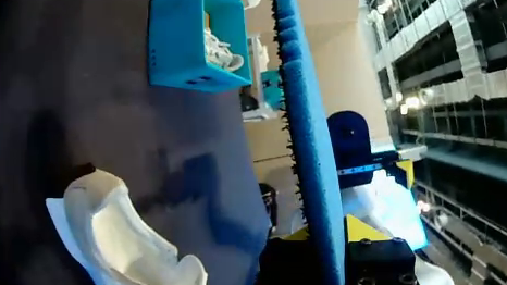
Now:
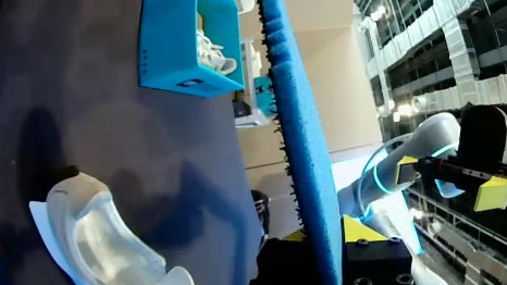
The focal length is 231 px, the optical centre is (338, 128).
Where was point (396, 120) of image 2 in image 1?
[404, 112]
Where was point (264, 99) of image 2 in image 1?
[272, 93]
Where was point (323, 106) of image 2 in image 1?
[330, 99]
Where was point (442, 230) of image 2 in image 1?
[449, 223]
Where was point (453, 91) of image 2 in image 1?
[460, 84]
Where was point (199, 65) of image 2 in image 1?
[207, 63]
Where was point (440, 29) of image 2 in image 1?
[447, 22]
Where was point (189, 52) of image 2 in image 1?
[198, 51]
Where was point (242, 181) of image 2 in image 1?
[249, 174]
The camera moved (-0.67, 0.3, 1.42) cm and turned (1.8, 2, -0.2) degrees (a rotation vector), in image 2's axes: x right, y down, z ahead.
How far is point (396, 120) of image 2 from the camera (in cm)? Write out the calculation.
Same point in image 1: (404, 112)
Lens distortion: small
Without the rotation = (404, 112) rotated by (-1.8, -2, 0.2) degrees = (395, 120)
Disparity in x = 395 − 396 = -1 px, too small to triangulate
Depth by eye ≈ 775.1 cm
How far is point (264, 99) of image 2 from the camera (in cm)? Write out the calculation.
Same point in image 1: (272, 93)
Lens distortion: small
Without the rotation = (272, 93) rotated by (-1.8, -2, 0.2) degrees = (264, 100)
Disparity in y = 100 − 99 = 1 px, too small to triangulate
Depth by eye ≈ 192.3 cm
